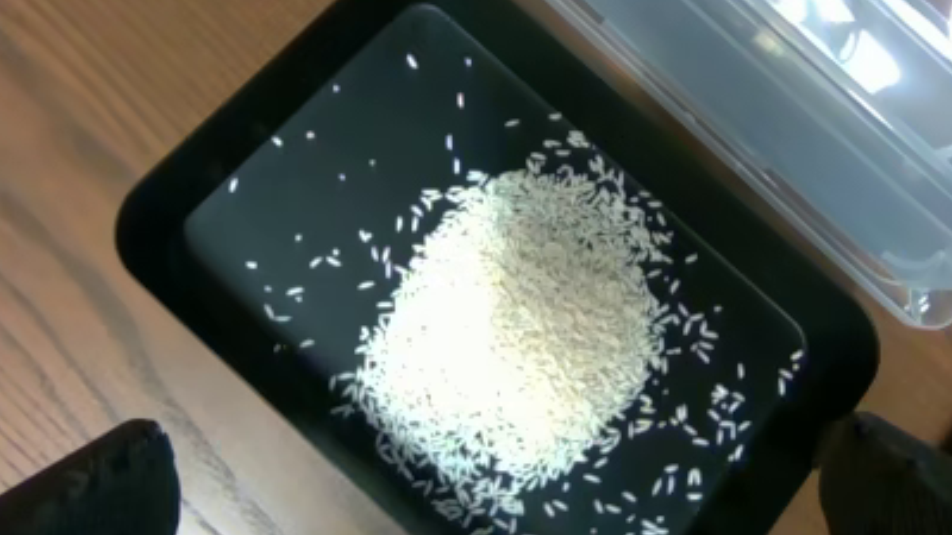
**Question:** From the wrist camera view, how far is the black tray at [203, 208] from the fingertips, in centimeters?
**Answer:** The gap is 27 centimeters.

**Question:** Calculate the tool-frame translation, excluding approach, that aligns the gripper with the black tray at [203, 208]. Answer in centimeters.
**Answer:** Go 12 centimeters to the left and 8 centimeters down.

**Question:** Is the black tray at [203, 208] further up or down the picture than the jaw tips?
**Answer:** In the picture, the black tray at [203, 208] appears further up.

